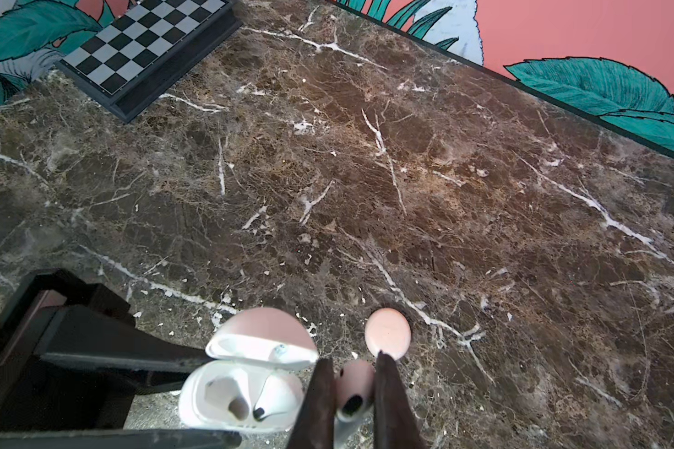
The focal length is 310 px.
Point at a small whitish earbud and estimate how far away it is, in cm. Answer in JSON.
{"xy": [281, 395], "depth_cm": 12.7}
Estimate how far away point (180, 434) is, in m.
0.12
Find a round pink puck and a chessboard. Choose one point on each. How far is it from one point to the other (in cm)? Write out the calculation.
Round pink puck: pixel (388, 332), depth ≈ 32.6 cm
Chessboard: pixel (184, 19), depth ≈ 48.6 cm
Difference across the image ≈ 49.8 cm
Depth difference = 48.6 − 32.6 = 16.0 cm
Distance = √(difference across the image² + depth difference²) = √(49.8² + 16.0²) = 52.3 cm
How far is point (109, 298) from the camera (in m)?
0.17
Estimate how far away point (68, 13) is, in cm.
51.6
